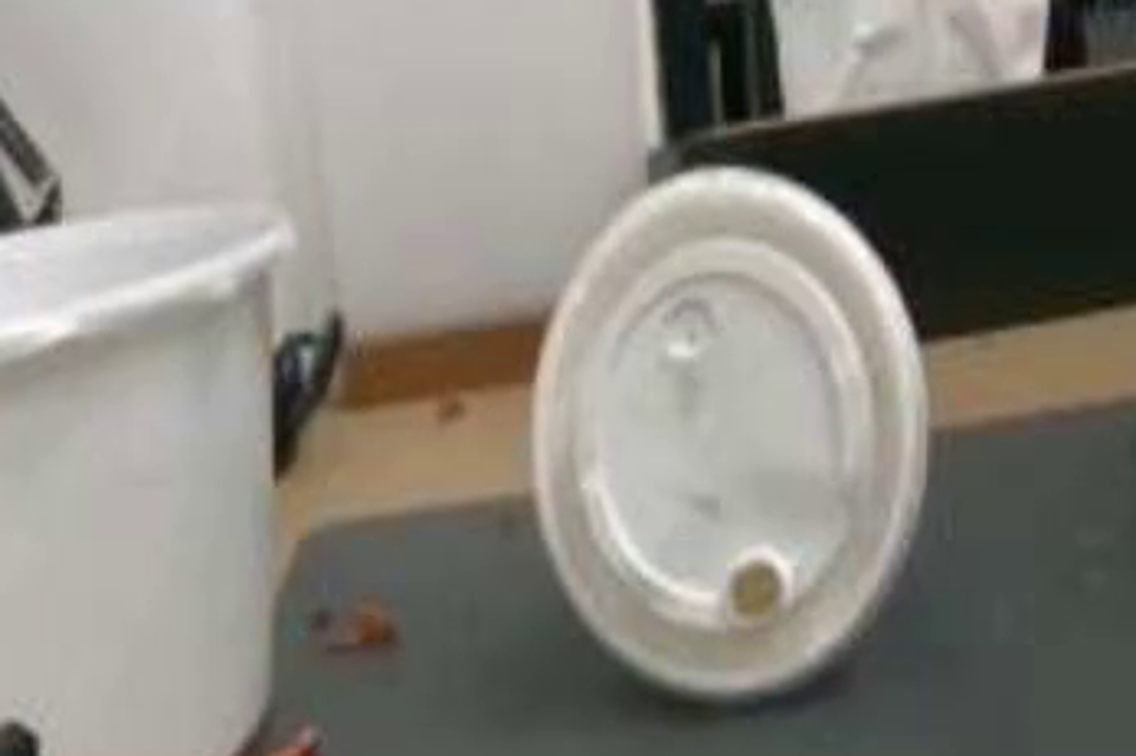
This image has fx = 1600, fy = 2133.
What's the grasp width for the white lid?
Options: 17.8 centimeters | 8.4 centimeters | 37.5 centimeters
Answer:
8.4 centimeters
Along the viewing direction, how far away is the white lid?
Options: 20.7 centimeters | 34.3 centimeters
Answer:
34.3 centimeters
